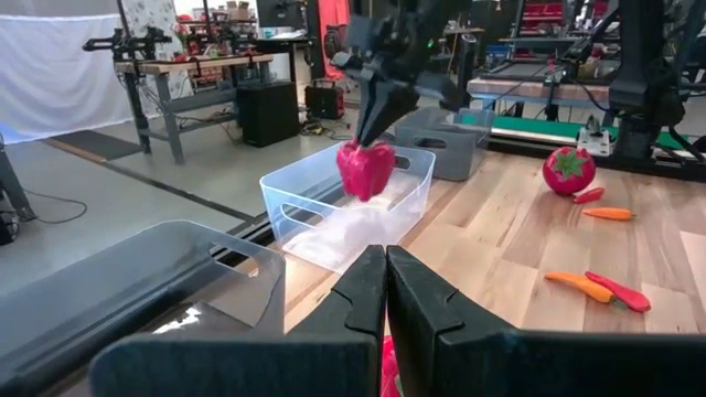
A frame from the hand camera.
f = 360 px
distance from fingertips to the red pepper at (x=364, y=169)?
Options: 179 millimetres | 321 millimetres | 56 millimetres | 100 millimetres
321 millimetres
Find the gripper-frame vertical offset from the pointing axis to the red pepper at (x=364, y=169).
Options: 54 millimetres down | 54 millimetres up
54 millimetres down
